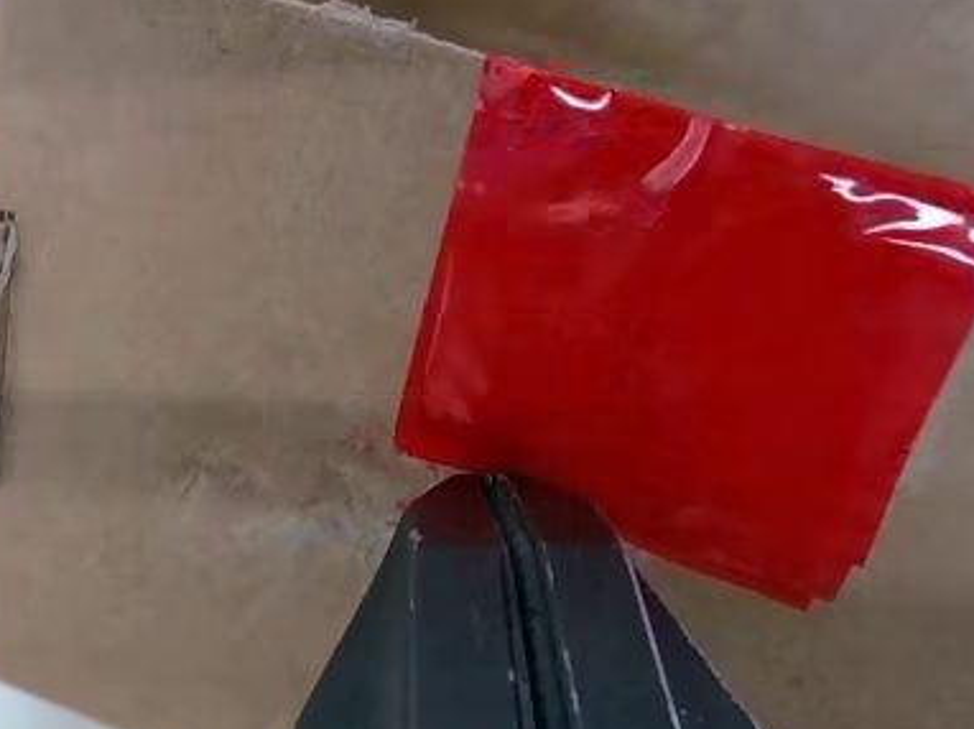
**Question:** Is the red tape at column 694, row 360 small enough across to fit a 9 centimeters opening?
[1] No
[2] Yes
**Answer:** [2] Yes

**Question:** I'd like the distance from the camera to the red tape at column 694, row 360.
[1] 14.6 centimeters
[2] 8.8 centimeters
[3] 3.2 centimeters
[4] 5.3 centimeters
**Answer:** [2] 8.8 centimeters

